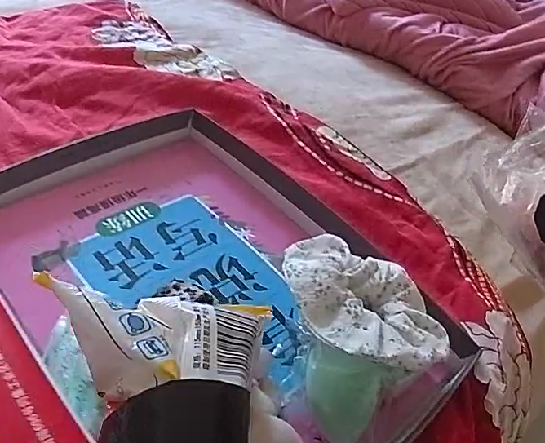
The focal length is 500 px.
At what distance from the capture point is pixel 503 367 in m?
0.33

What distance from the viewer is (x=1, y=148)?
1.252ft

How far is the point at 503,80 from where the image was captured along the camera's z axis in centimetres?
65.5

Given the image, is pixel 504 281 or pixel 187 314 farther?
pixel 504 281

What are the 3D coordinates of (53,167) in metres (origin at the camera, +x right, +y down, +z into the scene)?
(-0.159, -0.045, 0.347)

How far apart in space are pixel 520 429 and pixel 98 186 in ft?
1.25

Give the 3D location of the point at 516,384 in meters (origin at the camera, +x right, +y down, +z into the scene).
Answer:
(0.193, 0.111, 0.341)

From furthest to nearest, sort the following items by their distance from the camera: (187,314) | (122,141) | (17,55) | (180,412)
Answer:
(17,55), (122,141), (187,314), (180,412)

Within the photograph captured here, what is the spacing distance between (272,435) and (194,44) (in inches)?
23.37

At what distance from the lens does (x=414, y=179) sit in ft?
1.58

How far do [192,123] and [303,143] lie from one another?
0.10m

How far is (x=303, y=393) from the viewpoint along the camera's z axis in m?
0.27

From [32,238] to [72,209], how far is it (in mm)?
40

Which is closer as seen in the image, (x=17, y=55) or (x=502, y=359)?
(x=502, y=359)

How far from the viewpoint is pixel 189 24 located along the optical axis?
2.228ft

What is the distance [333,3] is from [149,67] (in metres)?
0.32

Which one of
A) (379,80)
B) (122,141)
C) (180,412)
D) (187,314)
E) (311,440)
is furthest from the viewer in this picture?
(379,80)

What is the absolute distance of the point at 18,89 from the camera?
452 mm

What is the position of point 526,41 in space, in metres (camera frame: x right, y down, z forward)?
(0.407, -0.302, 0.687)

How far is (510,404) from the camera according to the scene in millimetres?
327

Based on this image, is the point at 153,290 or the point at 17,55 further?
the point at 17,55

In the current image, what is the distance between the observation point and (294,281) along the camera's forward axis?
26.3 centimetres

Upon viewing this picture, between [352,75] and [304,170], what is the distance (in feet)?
0.88
